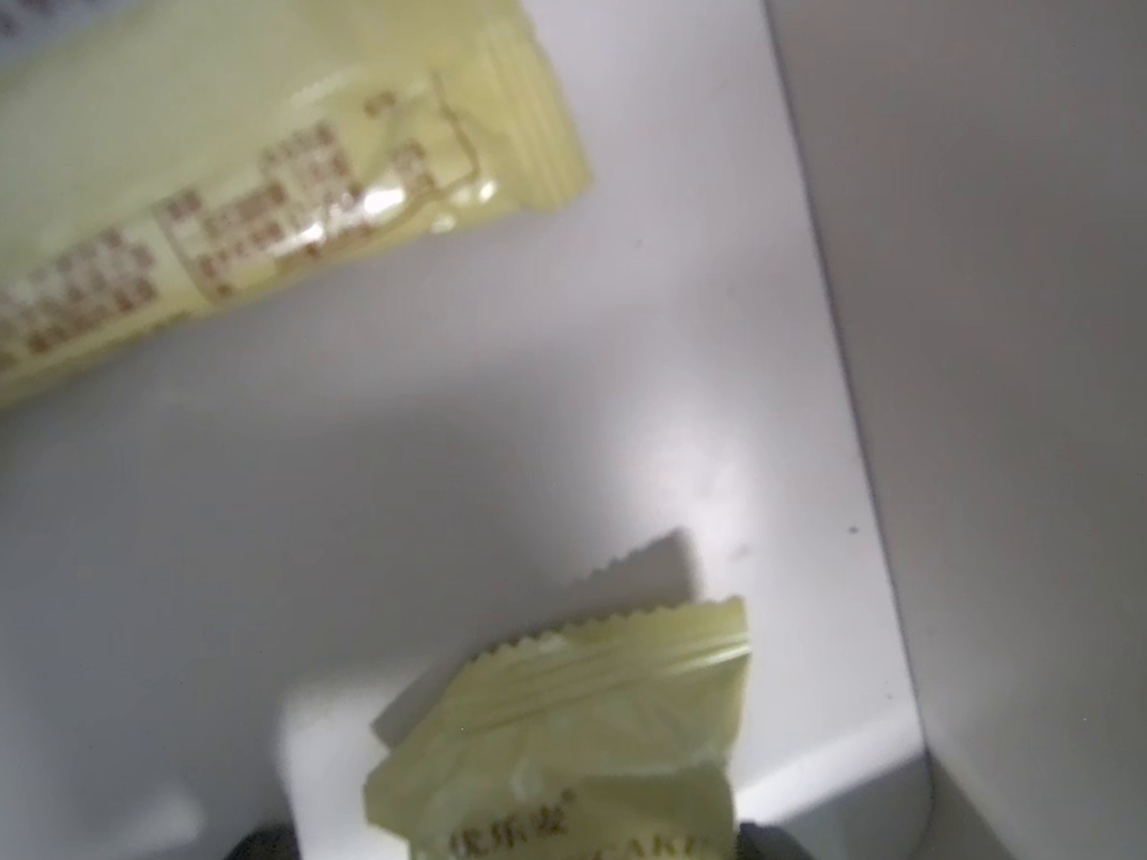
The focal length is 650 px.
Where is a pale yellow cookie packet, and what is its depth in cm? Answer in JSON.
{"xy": [595, 847], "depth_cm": 7.6}
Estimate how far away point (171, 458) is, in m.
0.072
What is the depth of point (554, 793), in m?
0.075
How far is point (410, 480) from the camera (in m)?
0.077
